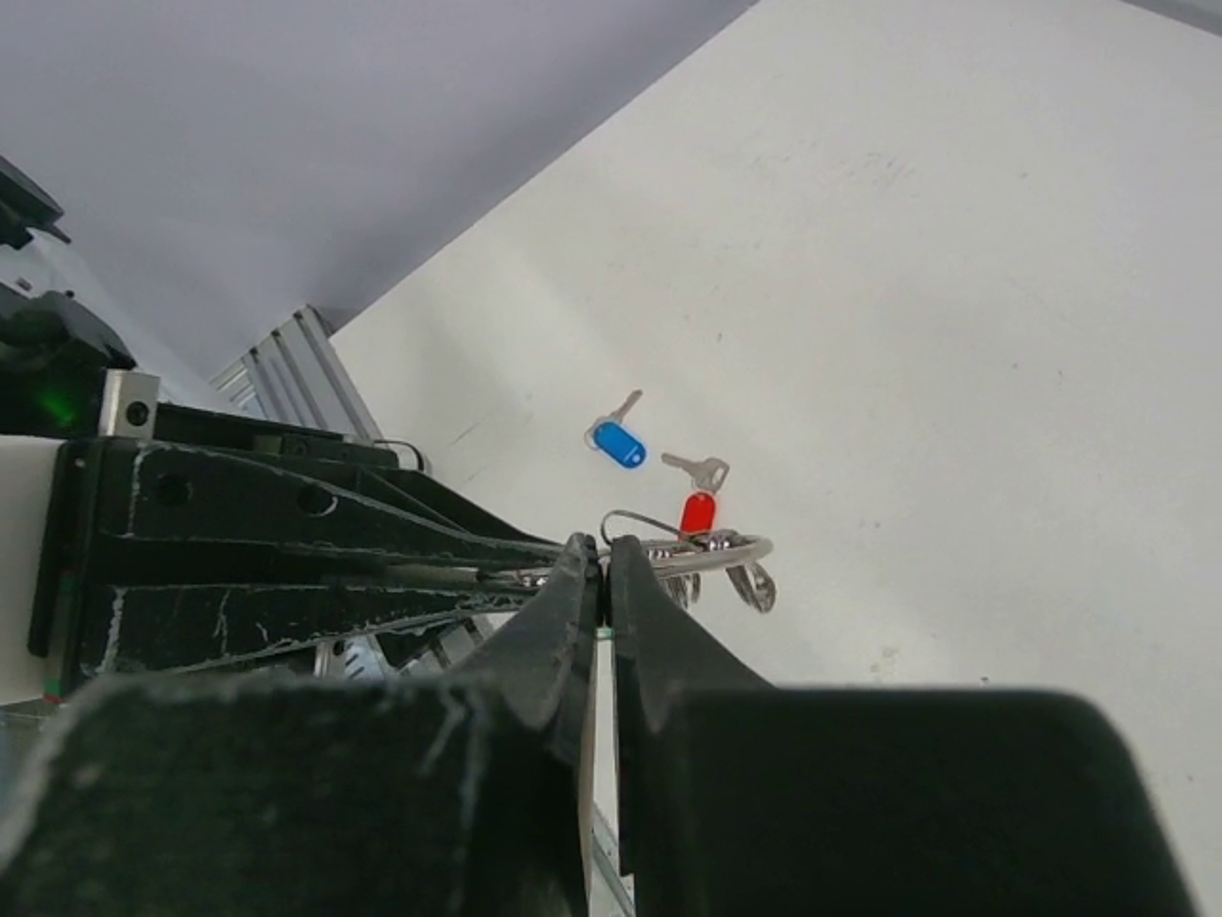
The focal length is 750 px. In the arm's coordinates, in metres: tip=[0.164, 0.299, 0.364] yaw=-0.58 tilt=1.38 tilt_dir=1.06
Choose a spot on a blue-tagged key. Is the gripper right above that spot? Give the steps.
Blue-tagged key: at (608, 438)
Going straight down, the gripper lands at: (800, 750)
Offset right in the picture ~ -0.121 m
Offset up in the picture ~ 0.232 m
Picture right, in the arm's axes = (cos(yaw), sin(yaw)) = (cos(-0.58), sin(-0.58)) = (0.836, -0.548)
Picture up, in the arm's axes = (-sin(yaw), cos(yaw)) = (0.548, 0.836)
Move = offset right * picture right + offset up * picture up = -0.121 * (0.836, -0.548) + 0.232 * (0.548, 0.836) = (0.026, 0.260) m
New position = tip + move = (0.164, 0.299) + (0.026, 0.260) = (0.190, 0.559) m
Length of the move = sqrt(0.026**2 + 0.260**2) = 0.261 m
Lined up (within 0.02 m)? 0.261 >= 0.02, so no
